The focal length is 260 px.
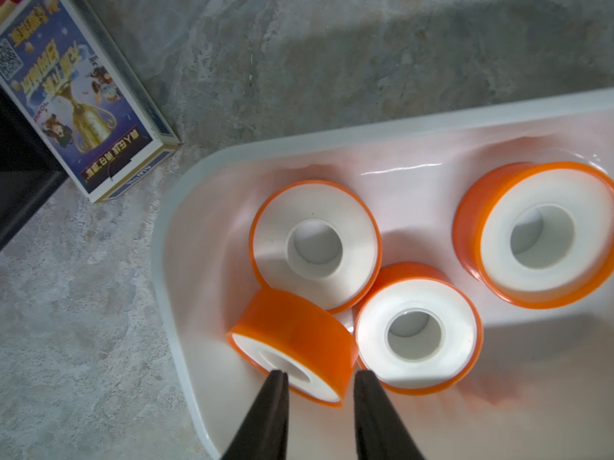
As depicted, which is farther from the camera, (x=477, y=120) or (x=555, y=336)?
(x=555, y=336)

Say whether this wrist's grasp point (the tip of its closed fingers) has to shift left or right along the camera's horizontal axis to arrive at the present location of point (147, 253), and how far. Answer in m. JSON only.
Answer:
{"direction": "left", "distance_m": 0.118}

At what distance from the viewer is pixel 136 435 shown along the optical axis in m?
0.232

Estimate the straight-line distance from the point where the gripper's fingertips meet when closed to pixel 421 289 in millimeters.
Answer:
79

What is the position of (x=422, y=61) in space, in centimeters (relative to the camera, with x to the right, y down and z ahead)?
(6.5, -8.8, 14.2)

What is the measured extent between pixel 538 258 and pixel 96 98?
10.21 inches

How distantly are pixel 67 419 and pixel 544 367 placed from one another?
38.3 centimetres

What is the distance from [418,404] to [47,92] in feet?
0.907

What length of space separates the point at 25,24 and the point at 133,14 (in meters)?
0.052

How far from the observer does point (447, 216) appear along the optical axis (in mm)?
154

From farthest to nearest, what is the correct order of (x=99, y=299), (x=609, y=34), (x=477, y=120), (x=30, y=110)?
(x=99, y=299), (x=30, y=110), (x=609, y=34), (x=477, y=120)

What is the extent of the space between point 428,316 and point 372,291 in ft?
0.165

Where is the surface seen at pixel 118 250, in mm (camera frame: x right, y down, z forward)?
(-134, 14, 191)

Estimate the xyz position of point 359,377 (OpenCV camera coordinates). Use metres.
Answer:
(0.018, 0.046, 0.085)

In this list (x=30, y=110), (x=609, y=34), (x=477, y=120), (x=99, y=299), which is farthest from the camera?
(x=99, y=299)

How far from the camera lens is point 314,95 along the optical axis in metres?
0.153

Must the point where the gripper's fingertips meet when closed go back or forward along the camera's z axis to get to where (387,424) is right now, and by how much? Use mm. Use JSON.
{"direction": "back", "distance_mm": 30}

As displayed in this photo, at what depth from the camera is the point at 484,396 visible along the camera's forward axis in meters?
0.153

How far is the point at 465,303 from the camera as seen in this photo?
0.141 m

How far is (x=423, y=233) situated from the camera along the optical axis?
0.158 metres

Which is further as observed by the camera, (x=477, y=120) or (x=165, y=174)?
(x=165, y=174)

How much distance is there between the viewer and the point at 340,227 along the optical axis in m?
0.143

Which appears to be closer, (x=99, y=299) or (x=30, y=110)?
(x=30, y=110)

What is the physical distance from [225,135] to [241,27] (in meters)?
0.056

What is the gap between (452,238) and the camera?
154mm

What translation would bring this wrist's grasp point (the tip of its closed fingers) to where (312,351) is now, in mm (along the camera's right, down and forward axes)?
(-3, 3, 30)

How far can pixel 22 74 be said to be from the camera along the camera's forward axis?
0.153 meters
